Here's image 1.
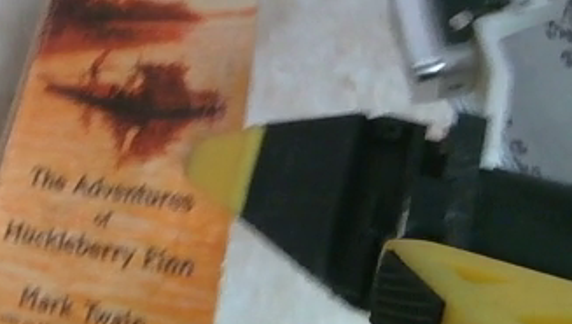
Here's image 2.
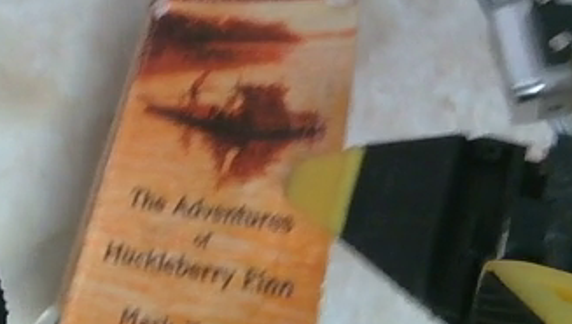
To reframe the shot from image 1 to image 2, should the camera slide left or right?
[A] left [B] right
A
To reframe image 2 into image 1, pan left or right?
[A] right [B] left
A
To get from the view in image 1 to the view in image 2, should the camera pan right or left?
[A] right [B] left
B
